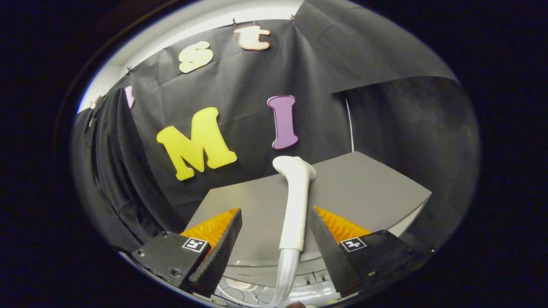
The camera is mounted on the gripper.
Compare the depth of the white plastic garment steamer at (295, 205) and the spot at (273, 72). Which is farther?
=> the spot at (273, 72)
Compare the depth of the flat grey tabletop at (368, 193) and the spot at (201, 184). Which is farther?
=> the spot at (201, 184)
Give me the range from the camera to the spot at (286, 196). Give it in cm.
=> 29.4 centimeters
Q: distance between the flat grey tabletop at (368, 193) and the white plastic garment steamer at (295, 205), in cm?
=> 14.7 centimeters
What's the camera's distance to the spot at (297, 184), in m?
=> 0.243 meters
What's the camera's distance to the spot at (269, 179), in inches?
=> 15.7 inches
